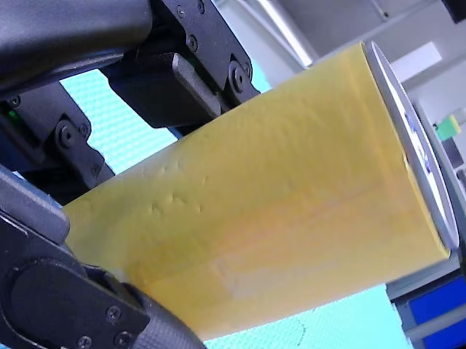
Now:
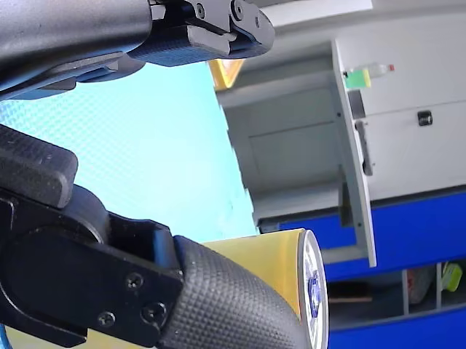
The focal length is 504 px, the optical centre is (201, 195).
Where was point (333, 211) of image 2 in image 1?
[456, 272]
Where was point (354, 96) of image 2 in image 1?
[448, 144]
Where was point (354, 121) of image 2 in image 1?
[455, 170]
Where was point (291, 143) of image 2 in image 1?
hidden
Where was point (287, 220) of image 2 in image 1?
[415, 294]
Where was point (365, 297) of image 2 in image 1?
out of view
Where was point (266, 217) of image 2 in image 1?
[395, 297]
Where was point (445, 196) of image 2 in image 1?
out of view
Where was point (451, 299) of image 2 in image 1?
out of view
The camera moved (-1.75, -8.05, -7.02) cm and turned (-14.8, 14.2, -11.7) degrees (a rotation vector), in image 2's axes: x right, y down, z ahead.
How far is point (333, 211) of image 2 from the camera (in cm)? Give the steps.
Same point in image 1: (456, 272)
Lens distortion: too large to triangulate
Depth ~ 212.1 cm
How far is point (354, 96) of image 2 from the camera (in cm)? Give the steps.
Same point in image 1: (448, 144)
Lens distortion: too large to triangulate
Depth ~ 166.0 cm
